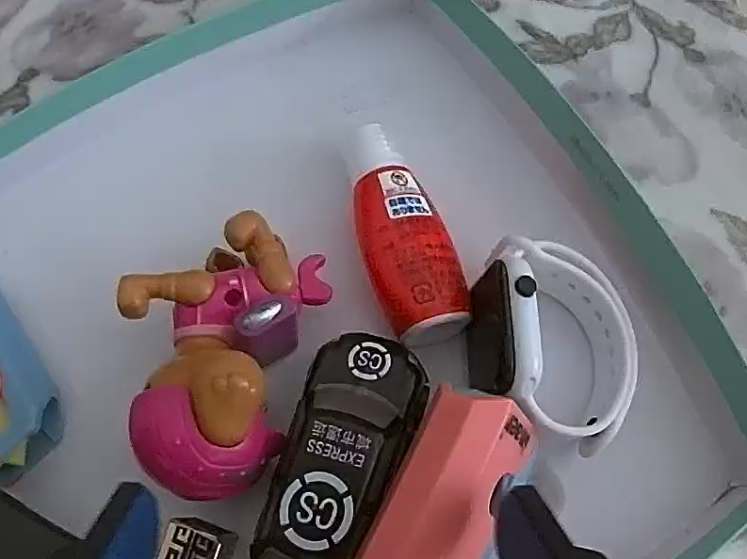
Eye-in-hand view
If the red tube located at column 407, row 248 and the white smartwatch traded places in a tray, with the red tube moving to where the white smartwatch is, which way in the image would the red tube move, left or right? -> right
Suppose the white smartwatch is to be moved into the red tube's column of the photo. Is the needed shift toward the right? -> no
If an object at the centre and the tray located at column 83, row 189 were listed from left to right, would the tray located at column 83, row 189 be listed before or after the centre object? -> before
